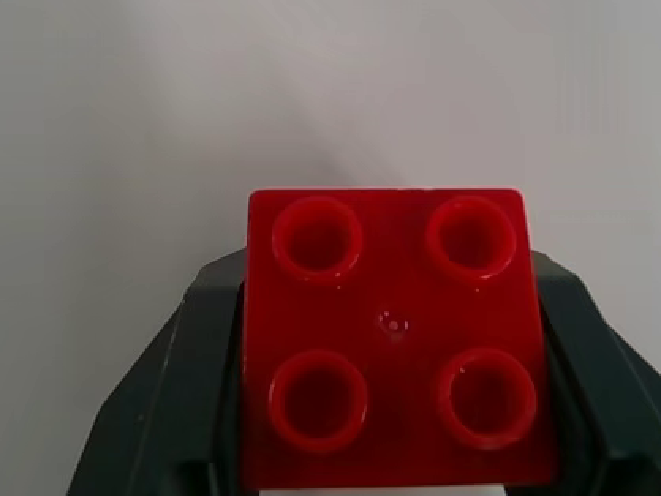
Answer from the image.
Determine whether the surface at (252, 304) is located at a distance greater than 32mm from the camera. True or false?
True.
Determine whether the surface at (407, 147) is located at a distance greater than 50mm from the camera. True or false?
True.
Determine whether the red cube at (391, 334) is located at a distance greater than 32mm from the camera. True or false?
True.
